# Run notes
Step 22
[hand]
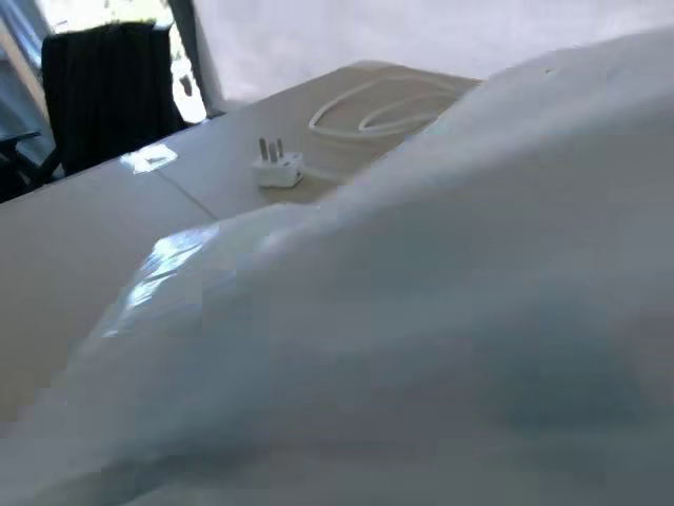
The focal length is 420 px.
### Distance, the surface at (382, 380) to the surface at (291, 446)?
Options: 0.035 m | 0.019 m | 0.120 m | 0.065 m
0.035 m

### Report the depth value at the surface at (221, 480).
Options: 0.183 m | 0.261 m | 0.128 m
0.128 m

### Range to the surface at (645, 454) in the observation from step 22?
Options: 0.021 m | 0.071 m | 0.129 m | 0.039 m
0.129 m

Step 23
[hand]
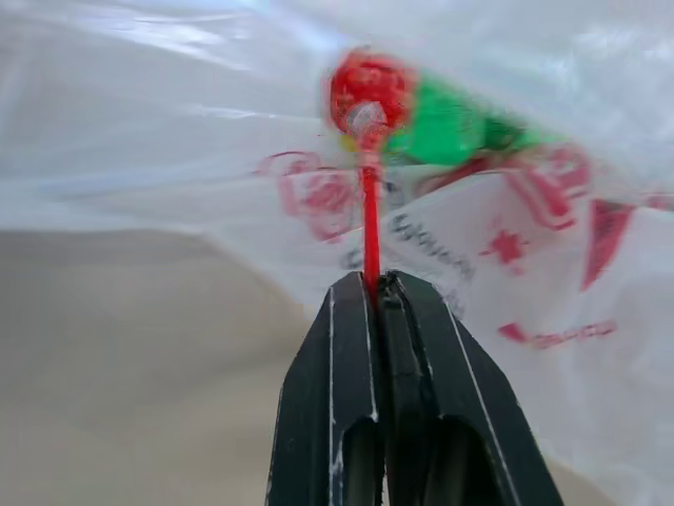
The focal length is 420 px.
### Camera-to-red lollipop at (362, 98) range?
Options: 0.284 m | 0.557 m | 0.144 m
0.144 m

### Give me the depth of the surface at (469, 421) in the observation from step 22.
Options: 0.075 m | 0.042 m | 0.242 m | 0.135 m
0.135 m

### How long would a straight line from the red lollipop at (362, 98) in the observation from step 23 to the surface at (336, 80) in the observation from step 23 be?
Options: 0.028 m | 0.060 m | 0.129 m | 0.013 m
0.013 m

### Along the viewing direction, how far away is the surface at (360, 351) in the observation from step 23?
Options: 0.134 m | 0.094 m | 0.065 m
0.065 m

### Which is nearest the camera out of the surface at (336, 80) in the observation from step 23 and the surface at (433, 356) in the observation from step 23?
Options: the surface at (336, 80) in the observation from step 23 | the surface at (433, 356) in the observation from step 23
the surface at (433, 356) in the observation from step 23

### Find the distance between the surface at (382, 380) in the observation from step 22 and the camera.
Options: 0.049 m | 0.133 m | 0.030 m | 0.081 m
0.133 m

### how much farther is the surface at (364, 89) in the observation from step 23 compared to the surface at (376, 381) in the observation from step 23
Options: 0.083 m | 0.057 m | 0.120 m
0.083 m

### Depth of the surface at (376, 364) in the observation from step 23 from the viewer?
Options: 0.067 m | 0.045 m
0.067 m

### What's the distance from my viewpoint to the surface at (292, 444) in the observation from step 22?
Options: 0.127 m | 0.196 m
0.127 m

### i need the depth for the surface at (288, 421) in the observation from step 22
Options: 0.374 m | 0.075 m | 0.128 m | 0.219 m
0.128 m

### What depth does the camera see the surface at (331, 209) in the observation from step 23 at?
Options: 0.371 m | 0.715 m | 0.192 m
0.192 m

